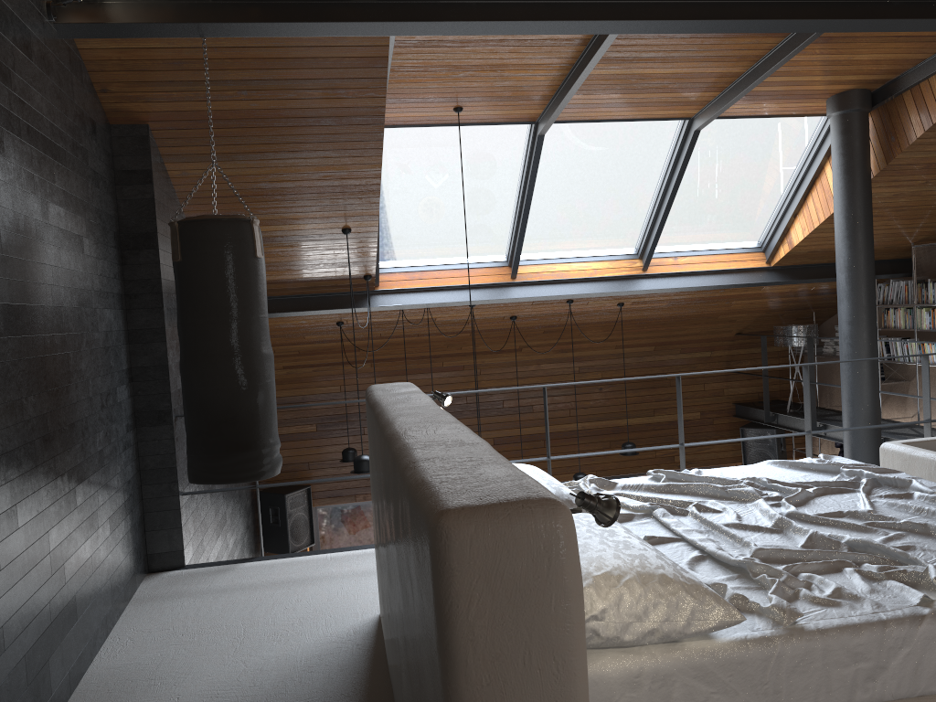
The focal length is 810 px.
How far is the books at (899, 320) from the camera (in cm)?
838.3
